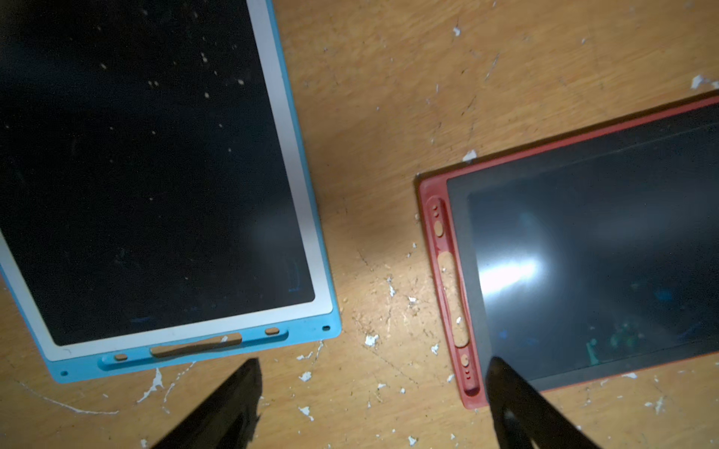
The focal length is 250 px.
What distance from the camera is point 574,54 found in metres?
0.12

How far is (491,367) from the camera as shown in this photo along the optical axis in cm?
8.0

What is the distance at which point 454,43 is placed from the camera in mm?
121

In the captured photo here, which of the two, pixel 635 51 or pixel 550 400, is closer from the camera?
pixel 635 51

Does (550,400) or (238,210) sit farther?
(550,400)

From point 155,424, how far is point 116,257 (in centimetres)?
11.5

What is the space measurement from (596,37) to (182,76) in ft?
0.66

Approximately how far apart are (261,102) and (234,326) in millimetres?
120

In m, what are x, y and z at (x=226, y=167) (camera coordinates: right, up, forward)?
(-0.073, 0.029, 0.131)

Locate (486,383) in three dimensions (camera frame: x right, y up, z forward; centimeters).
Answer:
(3.7, -4.5, 7.7)

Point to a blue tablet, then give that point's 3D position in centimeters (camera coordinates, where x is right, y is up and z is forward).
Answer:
(155, 175), at (-11.1, 2.5, 13.2)

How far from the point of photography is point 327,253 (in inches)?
5.67

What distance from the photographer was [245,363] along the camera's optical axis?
86 millimetres

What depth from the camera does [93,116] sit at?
0.413 feet

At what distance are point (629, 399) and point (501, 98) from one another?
20.2 cm

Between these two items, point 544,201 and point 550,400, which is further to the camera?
point 550,400

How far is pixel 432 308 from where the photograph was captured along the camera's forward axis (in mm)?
151

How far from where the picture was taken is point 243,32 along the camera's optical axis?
11.8 cm
